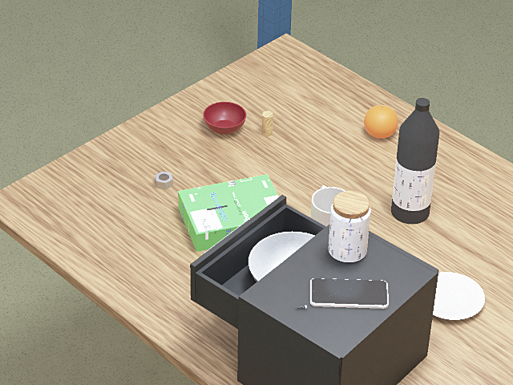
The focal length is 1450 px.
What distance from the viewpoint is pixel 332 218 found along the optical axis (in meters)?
2.778

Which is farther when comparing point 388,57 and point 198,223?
point 388,57

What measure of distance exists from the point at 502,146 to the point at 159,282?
209.9cm

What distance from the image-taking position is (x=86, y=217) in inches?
128.75

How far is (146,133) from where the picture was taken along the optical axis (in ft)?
11.516

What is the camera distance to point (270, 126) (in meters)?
3.492

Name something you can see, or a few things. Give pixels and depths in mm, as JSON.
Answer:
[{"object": "bottle", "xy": [415, 165], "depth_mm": 3165}, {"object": "box", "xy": [223, 208], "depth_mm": 3225}]

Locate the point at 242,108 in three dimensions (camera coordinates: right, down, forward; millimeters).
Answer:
(-34, -204, 3525)

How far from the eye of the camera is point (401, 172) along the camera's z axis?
319.7cm

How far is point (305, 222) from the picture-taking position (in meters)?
2.979

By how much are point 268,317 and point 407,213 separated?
2.141 ft

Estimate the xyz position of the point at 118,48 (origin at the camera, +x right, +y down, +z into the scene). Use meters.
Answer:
(-0.506, -0.526, 5.301)

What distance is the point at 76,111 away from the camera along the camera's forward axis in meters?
5.004

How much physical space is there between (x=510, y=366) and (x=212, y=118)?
1.016 m

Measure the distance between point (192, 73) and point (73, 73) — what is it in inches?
16.79

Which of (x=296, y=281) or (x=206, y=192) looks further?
(x=206, y=192)

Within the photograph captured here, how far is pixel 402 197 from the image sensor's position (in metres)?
3.234

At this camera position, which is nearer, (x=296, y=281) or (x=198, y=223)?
(x=296, y=281)
